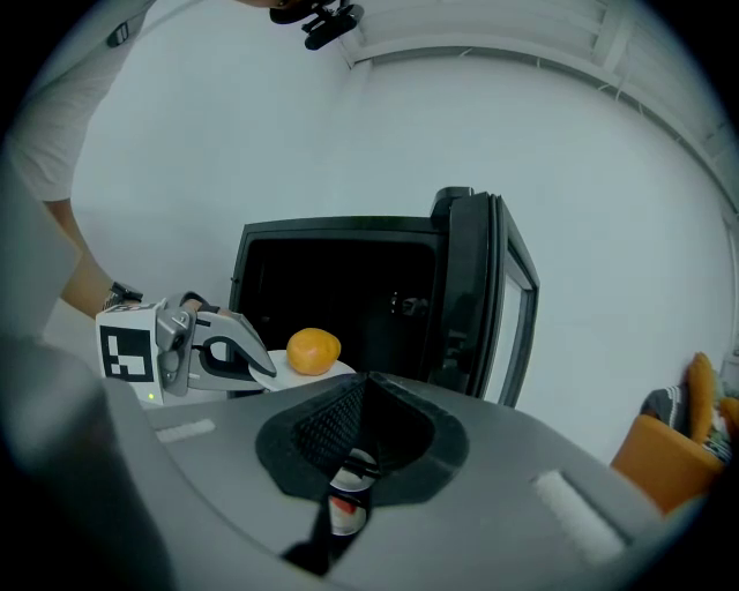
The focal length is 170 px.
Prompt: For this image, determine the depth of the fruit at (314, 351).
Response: 21.1 centimeters

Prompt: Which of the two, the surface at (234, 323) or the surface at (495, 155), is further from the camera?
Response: the surface at (495, 155)

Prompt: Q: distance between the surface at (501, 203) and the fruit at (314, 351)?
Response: 25.0 centimeters

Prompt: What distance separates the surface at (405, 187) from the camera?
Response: 58.0 centimeters

